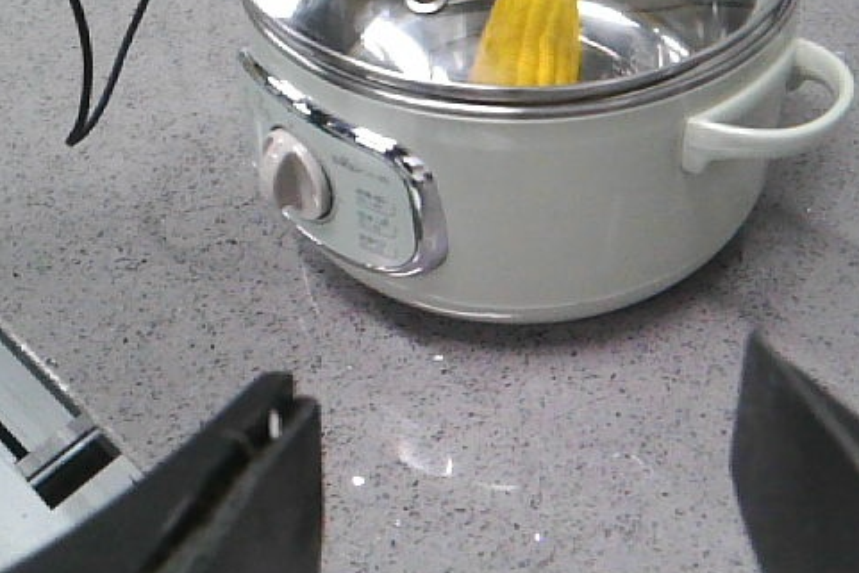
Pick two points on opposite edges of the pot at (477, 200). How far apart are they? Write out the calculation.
Real size ≈ 22.5 cm
Opposite edges: (247, 84), (824, 50)
Apparent size = √((824 − 247)² + (84 − 50)²) = 578 px
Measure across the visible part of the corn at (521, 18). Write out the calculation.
Real size ≈ 4.3 cm
Opposite edges: (488, 18), (577, 18)
Apparent size = 577 − 488 = 89 px
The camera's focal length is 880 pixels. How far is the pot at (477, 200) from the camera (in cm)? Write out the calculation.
Depth = focal length × real size / apparent size = 880 × 22.5 / 578 = 34.3 cm
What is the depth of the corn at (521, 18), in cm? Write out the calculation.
Depth = focal length × real size / apparent size = 880 × 4.3 / 89 = 42.5 cm
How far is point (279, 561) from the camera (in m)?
0.100
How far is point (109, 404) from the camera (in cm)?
37.1
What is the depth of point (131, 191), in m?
0.464
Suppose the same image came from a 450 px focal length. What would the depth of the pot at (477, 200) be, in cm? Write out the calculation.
Depth = focal length × real size / apparent size = 450 × 22.5 / 578 = 17.5 cm
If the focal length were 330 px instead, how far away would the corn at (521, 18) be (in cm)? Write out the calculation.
Depth = focal length × real size / apparent size = 330 × 4.3 / 89 = 15.9 cm
